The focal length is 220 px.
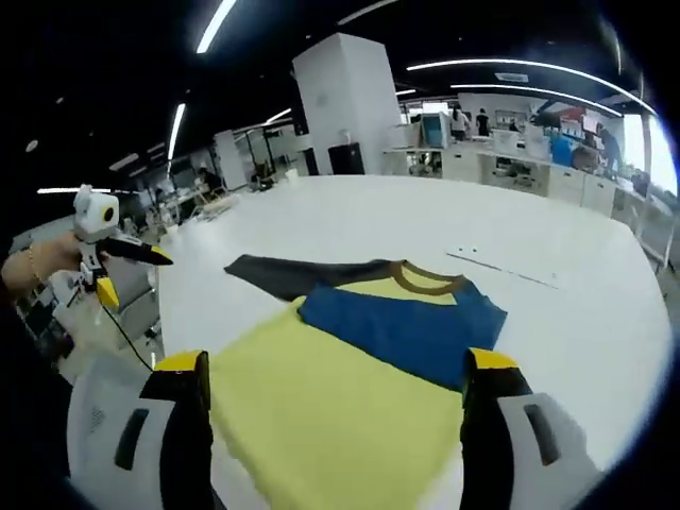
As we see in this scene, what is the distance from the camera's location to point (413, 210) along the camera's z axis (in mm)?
665

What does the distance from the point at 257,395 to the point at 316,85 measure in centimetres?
348.8

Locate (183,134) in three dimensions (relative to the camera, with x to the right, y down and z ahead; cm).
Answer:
(-389.1, -310.6, 413.5)

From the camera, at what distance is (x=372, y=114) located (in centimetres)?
254.1

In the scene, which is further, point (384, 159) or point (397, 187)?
point (384, 159)

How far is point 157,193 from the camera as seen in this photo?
427.4 cm

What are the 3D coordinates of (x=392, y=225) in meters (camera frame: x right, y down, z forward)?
(0.156, -0.084, 0.605)

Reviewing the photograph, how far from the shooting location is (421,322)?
0.301 metres

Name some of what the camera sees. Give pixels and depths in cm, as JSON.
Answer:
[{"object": "collar", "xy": [460, 285], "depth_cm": 34.1}, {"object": "yellow hem", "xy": [329, 425], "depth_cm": 19.9}]

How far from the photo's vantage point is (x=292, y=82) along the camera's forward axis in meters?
2.757

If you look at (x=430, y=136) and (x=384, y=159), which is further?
(x=384, y=159)

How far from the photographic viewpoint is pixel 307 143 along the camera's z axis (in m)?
3.290

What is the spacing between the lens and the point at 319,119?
2862 millimetres

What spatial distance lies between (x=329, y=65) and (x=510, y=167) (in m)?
3.699

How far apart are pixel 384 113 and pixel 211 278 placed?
123.27 inches

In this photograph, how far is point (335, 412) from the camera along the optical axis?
213 millimetres

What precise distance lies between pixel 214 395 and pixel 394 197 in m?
0.813

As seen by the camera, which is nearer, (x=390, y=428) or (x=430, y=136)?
(x=390, y=428)
